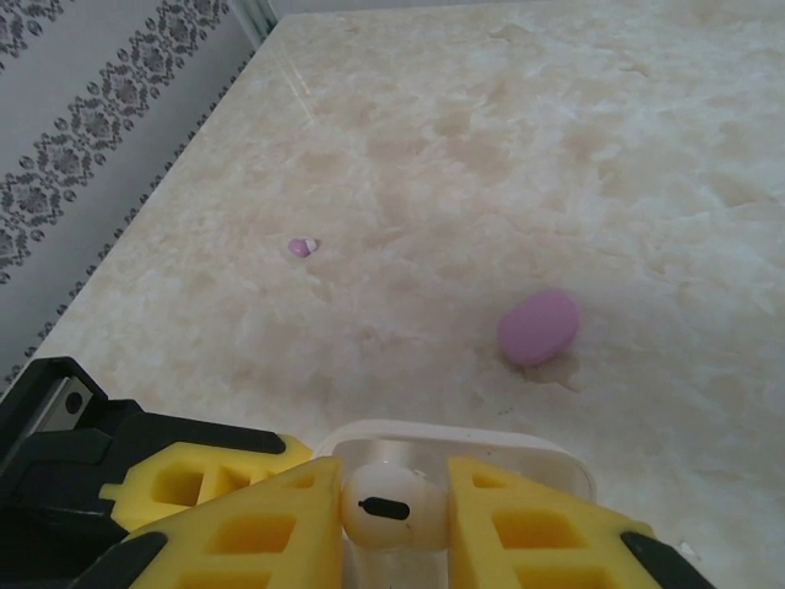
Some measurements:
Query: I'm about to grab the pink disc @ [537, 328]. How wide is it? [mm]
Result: 42 mm
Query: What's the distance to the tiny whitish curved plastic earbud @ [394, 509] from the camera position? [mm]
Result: 81 mm
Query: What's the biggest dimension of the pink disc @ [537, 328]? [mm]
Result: 60 mm
